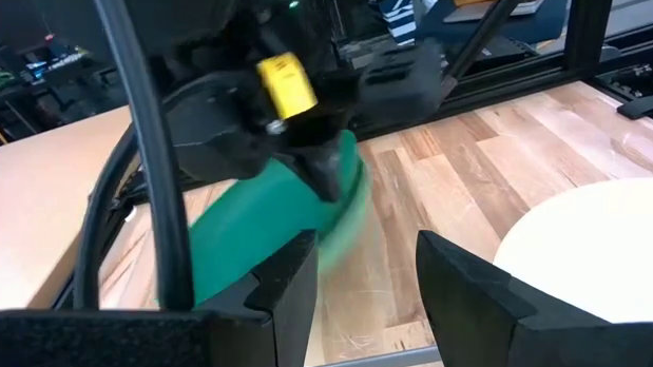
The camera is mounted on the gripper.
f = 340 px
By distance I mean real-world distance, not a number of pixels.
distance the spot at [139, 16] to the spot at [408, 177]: 14.6 inches
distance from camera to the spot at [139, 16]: 4.0 inches
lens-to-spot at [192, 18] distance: 4.1 inches
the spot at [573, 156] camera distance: 15.0 inches
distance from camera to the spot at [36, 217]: 25.5 inches
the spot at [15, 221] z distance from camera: 25.9 inches
